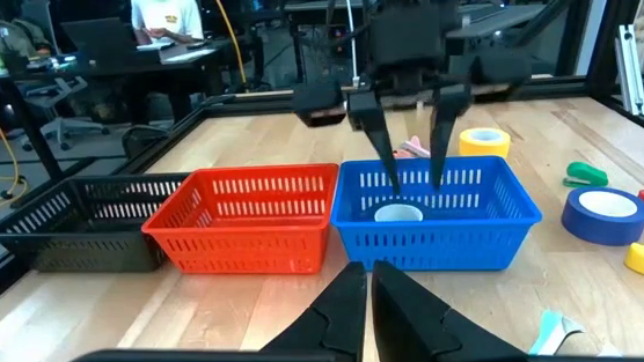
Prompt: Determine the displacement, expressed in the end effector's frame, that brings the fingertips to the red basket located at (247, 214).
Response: left by 0.102 meters, then down by 0.085 meters, then forward by 0.283 meters

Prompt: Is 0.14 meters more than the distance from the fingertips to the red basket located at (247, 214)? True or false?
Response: false

